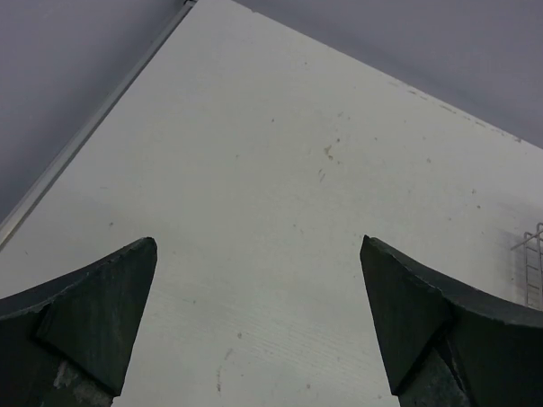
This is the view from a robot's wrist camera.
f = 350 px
Question: how about the rack seen at column 540, row 266, is it farther than 200 mm from the camera
True or false?
Answer: True.

Question: how about the spot at pixel column 206, row 372, is it farther than 200 mm from the camera
True or false?
Answer: True.

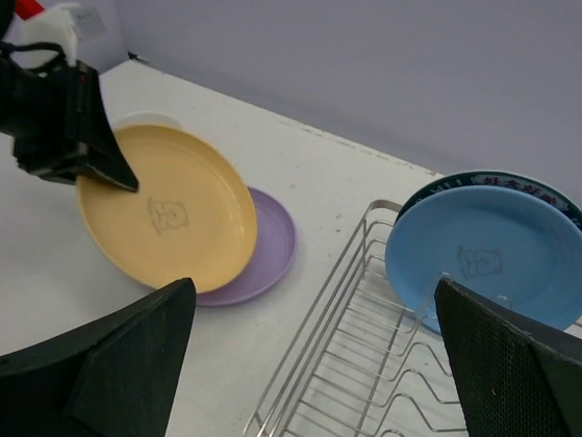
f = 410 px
Question: how about the dark-rimmed plate seen at column 575, row 210, is it farther than 200 mm from the camera
True or false?
Answer: True.

Question: how about the blue plate seen at column 489, row 256, is it farther than 300 mm from the camera
True or false?
Answer: True.

